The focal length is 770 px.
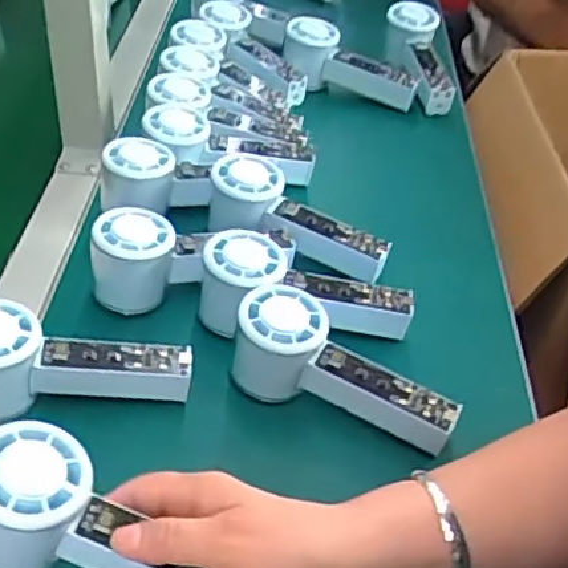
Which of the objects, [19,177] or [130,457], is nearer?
[130,457]

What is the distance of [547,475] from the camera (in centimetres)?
42.1

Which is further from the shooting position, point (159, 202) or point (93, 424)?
point (159, 202)

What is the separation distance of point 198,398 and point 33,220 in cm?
24.7

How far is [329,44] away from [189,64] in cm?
18.3

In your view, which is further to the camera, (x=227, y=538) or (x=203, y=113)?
(x=203, y=113)

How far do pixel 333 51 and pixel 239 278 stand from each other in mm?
437

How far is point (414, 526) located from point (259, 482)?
15.8 cm

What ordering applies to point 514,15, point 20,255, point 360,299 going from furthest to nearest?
point 514,15 > point 20,255 > point 360,299

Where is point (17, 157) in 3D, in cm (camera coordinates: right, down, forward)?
(-25.2, -12.0, 72.5)

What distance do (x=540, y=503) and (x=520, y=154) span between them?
0.622 meters

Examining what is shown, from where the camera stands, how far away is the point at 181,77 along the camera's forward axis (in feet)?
2.437

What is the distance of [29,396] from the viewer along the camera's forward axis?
484 millimetres

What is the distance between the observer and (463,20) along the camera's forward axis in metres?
1.367

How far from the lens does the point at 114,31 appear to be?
1098 mm

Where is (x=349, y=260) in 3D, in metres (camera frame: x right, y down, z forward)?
(0.052, -0.018, 0.613)

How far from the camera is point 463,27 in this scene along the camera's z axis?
1.389 metres

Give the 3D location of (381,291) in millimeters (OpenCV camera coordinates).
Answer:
(71, 5, 565)

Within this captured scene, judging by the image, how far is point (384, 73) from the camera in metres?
0.866

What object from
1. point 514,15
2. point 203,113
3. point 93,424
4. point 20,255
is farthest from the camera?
point 514,15

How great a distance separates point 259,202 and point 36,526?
33.5 cm

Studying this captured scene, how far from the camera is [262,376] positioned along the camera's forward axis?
0.501m

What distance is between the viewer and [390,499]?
1.310 feet
